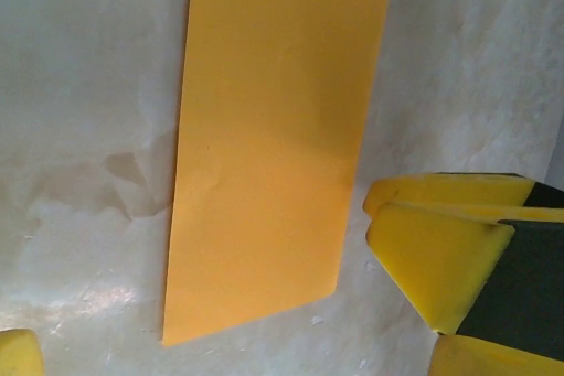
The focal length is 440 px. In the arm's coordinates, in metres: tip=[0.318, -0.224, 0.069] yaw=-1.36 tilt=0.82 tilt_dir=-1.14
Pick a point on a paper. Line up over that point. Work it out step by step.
Paper: at (287, 15)
Going straight down, the gripper lands at: (107, 275)
Offset right in the image ≈ 0.076 m
Offset up in the image ≈ 0.077 m
Image right, in the arm's axes = (cos(yaw), sin(yaw)) = (cos(-1.36), sin(-1.36)) = (0.209, -0.978)
Image up, in the arm's axes = (-sin(yaw), cos(yaw)) = (0.978, 0.209)
Move = offset right × image right + offset up × image up = 0.076 × (0.209, -0.978) + 0.077 × (0.978, 0.209) = (0.091, -0.058) m
Target = tip + move = (0.318, -0.224) + (0.091, -0.058) = (0.409, -0.282) m
Length of the move = √(0.091² + (-0.058)²) = 0.108 m
Lined up already (within 0.02 m)? 0.108 ≥ 0.02, so no
